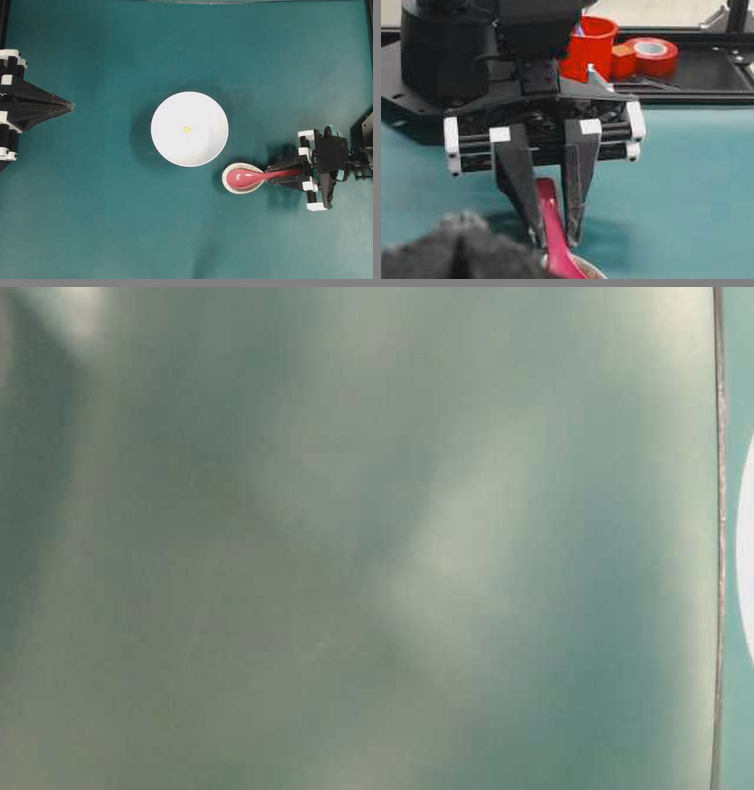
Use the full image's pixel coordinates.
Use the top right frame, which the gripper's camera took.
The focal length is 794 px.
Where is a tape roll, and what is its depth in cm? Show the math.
Location: (652, 51)
Endpoints: (634, 57), (677, 57)
Span in the image = 677 − 634 = 43 px
Physical span ≈ 4.6 cm
Depth = focal length × physical span / span in the image = 794 × 4.6 / 43 = 84.9 cm
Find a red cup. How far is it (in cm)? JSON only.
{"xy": [593, 44], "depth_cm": 81.0}
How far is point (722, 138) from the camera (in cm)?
75.0
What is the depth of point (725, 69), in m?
0.89
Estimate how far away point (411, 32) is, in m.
0.74
